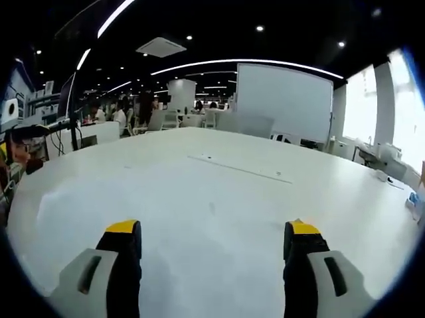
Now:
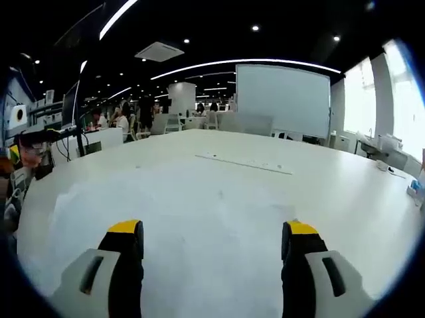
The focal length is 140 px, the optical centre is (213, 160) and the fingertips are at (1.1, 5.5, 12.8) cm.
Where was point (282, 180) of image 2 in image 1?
[280, 189]
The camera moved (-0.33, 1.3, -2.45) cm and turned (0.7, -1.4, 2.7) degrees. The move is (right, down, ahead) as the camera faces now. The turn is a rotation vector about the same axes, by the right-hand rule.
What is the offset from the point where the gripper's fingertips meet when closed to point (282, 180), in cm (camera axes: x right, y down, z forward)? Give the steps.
Match in image 1: (280, 189)
Lens distortion: small
Without the rotation = (280, 189) rotated by (-0.7, 1.4, -2.7) degrees = (286, 188)
Parallax in y = 188 - 180 = 8 px, too small to triangulate
Estimated depth ≈ 29.5 cm
Right of the camera ≈ 16.2 cm
Down from the camera ≈ 4.6 cm
Offset = (right, down, depth) - fingertips = (16.2, 4.6, 29.5) - (1.1, 5.5, 12.8) = (15.1, -0.9, 16.7) cm
Is that point where the fingertips would close? no
